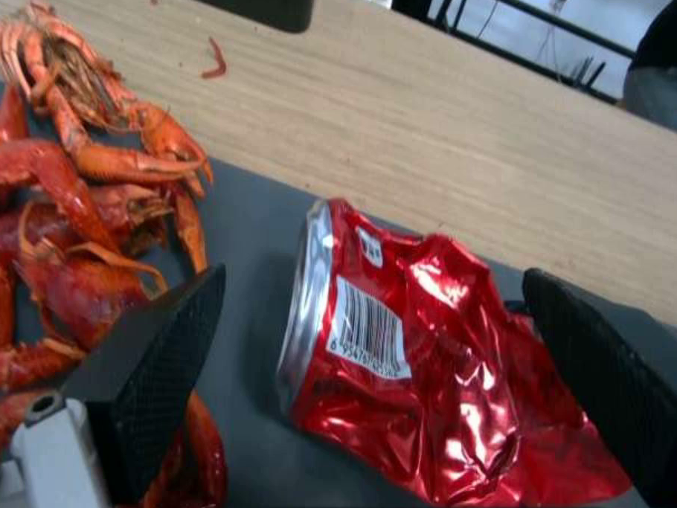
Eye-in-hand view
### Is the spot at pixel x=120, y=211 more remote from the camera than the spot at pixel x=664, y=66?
no

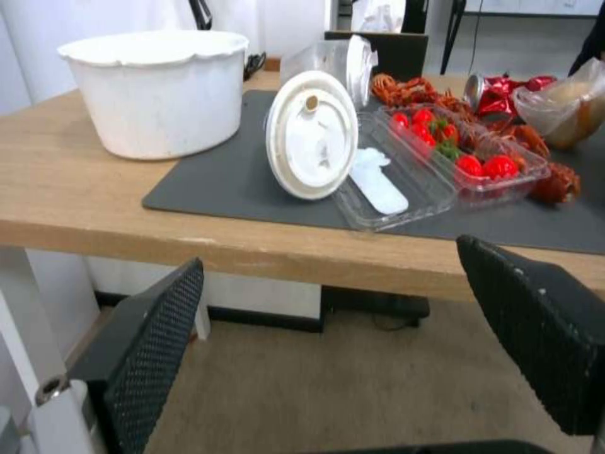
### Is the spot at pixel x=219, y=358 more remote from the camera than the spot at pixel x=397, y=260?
yes

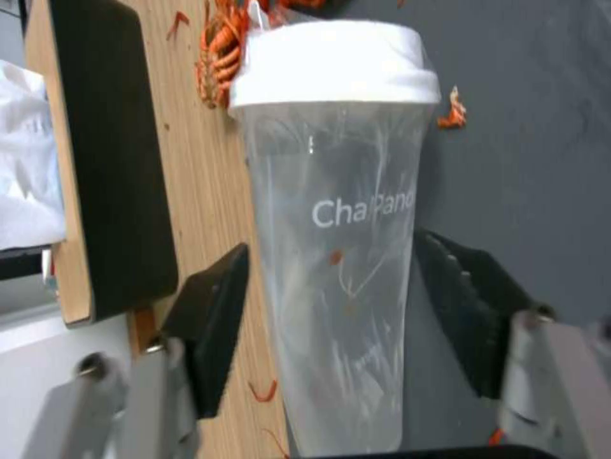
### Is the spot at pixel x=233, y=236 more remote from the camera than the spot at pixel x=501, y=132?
yes

